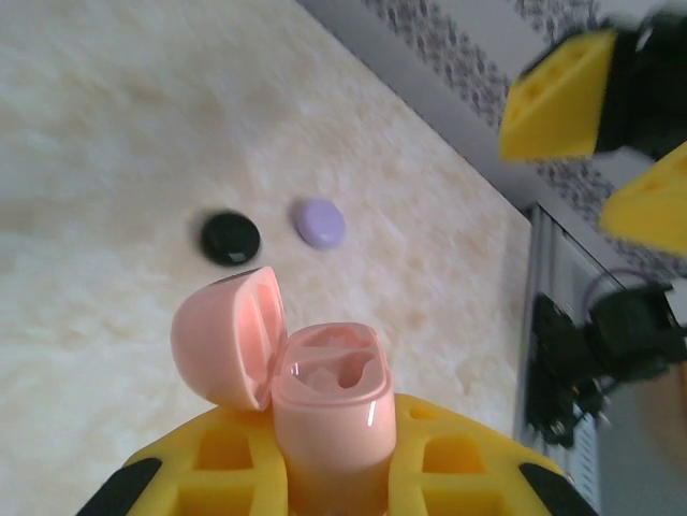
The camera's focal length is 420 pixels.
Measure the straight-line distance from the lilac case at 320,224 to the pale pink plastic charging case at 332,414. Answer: Straight line: 13.2 inches.
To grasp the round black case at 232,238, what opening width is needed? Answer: The round black case at 232,238: about 1.9 inches.
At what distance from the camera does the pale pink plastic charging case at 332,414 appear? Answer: Estimated at 2.4 inches.
